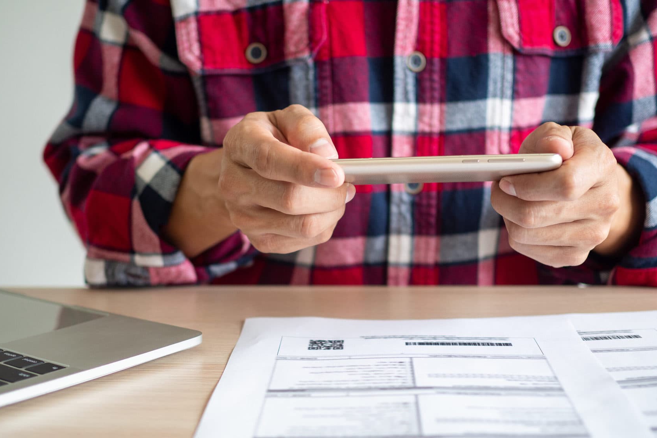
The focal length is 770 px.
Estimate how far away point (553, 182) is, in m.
0.477
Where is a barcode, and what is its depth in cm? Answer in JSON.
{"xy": [458, 343], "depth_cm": 48.8}
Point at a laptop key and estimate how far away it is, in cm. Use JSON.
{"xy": [3, 372], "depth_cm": 43.0}
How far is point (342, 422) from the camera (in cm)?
39.3
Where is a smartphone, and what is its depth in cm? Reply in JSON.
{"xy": [446, 169], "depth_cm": 45.3}
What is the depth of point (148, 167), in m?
0.678
